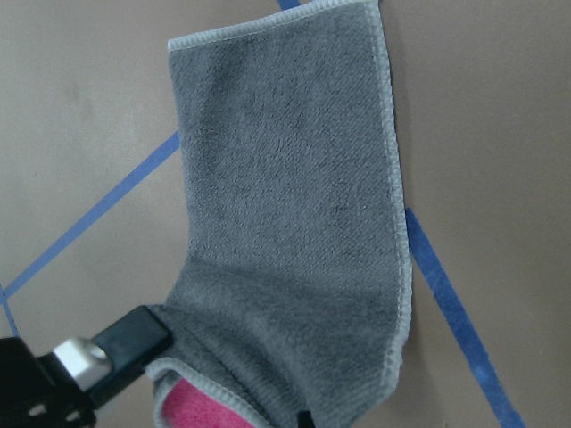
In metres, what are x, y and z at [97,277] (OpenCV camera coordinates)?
(-0.147, 0.051, 0.322)

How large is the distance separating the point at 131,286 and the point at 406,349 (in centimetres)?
20.1

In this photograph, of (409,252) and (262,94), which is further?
(262,94)

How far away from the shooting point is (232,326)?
0.726ft

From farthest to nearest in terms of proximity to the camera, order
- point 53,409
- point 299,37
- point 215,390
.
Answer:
point 299,37, point 215,390, point 53,409

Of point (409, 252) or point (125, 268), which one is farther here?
point (125, 268)

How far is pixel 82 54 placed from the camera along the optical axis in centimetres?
30.4

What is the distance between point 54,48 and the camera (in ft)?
1.05

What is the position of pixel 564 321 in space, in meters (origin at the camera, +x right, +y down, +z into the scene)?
(0.112, 0.044, 0.165)

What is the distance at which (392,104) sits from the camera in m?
0.19

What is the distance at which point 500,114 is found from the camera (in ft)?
0.56

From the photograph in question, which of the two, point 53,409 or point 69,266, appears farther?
point 69,266

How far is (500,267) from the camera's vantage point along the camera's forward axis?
175 mm

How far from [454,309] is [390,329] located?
0.099ft

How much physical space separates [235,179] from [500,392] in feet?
0.55

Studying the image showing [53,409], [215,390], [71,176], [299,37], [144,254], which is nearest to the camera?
[53,409]

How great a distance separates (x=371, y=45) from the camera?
191 mm

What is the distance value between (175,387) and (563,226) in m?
0.18

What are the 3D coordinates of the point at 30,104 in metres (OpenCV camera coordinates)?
(-0.215, -0.091, 0.345)

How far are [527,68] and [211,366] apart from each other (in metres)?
0.18

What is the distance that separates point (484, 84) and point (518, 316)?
98 mm

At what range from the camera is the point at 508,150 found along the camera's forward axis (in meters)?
0.17

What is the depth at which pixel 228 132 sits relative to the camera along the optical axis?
234 mm
